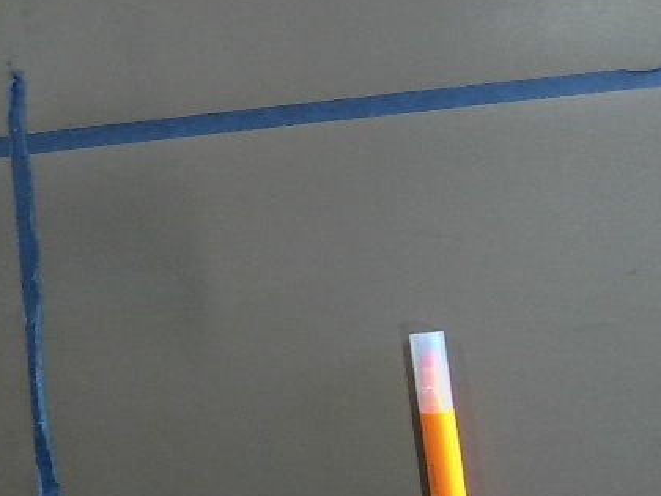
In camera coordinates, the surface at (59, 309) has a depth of 34 cm.
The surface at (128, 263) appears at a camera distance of 35 cm.
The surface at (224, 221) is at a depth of 35 cm.
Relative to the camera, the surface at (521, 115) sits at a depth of 35 cm.
